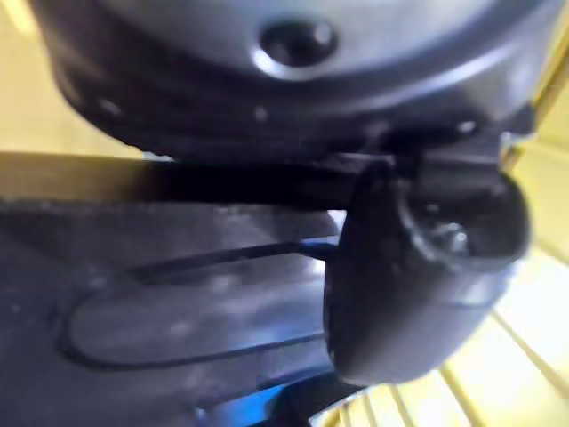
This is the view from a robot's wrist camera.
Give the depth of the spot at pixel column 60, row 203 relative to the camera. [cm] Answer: About 7.0 centimeters.
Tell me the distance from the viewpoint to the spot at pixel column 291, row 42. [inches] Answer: It's roughly 1.4 inches from the lens.
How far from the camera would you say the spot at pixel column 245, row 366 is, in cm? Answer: Around 9.8 centimeters.
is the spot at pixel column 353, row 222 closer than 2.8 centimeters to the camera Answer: no
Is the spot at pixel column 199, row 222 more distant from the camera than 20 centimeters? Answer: no
